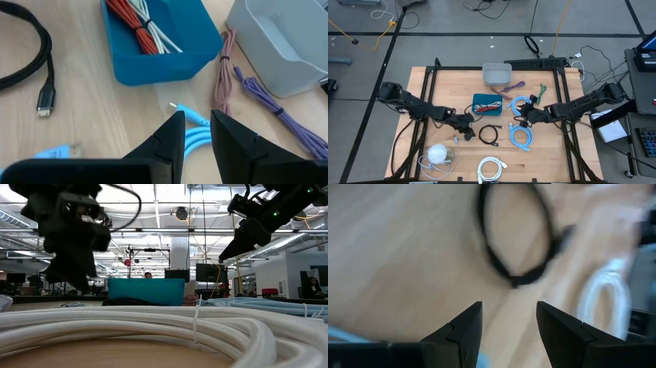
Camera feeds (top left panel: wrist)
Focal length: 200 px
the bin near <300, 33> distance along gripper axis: 28 centimeters
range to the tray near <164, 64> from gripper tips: 11 centimeters
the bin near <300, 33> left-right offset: 22 centimeters to the right
